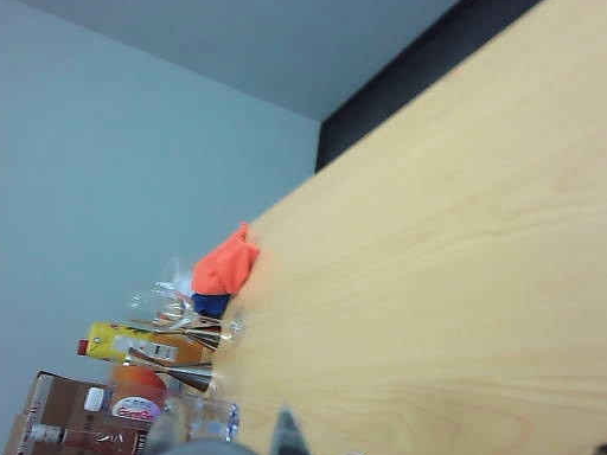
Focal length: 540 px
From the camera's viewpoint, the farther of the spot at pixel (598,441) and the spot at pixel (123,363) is the spot at pixel (123,363).
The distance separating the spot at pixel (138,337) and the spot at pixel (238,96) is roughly 1591 millimetres.
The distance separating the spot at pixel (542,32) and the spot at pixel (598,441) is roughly 349 millimetres.
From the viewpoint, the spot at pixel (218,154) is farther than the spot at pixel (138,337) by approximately 1234 millimetres.
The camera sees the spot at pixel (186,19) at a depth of 2055 millimetres.
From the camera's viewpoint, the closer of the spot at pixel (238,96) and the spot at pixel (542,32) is the spot at pixel (542,32).
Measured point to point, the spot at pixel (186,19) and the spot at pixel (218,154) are 561 millimetres apart.
